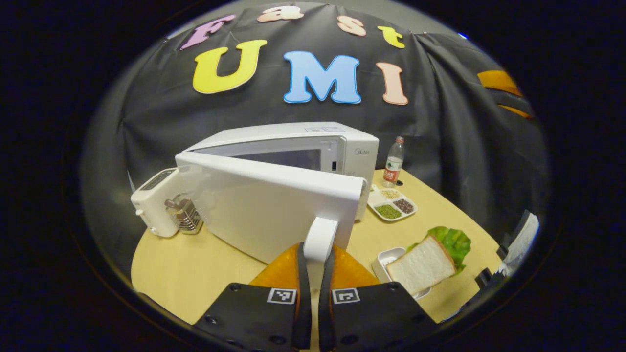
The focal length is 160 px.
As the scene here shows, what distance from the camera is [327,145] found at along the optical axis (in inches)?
12.91

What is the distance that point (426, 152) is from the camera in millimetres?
763

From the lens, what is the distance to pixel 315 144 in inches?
12.58

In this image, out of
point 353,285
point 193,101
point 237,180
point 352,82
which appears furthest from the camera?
point 352,82

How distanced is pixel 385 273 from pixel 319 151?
1.075 feet

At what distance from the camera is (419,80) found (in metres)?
0.59

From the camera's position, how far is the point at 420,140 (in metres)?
0.74

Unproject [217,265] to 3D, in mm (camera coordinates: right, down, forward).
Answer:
(-242, 248, 280)

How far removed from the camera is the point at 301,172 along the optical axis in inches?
5.45

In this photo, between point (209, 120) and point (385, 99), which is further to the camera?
point (385, 99)

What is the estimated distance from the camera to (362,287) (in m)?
0.06

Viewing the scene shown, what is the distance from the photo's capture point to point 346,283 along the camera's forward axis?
0.07 m

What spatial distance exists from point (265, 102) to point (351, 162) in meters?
0.49

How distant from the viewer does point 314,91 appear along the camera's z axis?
0.59m

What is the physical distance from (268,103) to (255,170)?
0.56m

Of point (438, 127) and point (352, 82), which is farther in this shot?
point (438, 127)

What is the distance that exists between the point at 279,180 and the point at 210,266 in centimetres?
37.1

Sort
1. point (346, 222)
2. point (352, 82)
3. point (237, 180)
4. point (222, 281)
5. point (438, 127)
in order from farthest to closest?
1. point (438, 127)
2. point (352, 82)
3. point (222, 281)
4. point (237, 180)
5. point (346, 222)

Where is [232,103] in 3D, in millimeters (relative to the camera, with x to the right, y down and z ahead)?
(-337, -353, 512)

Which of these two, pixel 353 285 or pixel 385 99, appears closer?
pixel 353 285

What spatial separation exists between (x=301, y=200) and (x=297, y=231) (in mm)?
49

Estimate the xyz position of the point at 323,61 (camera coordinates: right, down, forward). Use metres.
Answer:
(0.045, -0.613, 0.520)

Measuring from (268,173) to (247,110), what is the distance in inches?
22.43
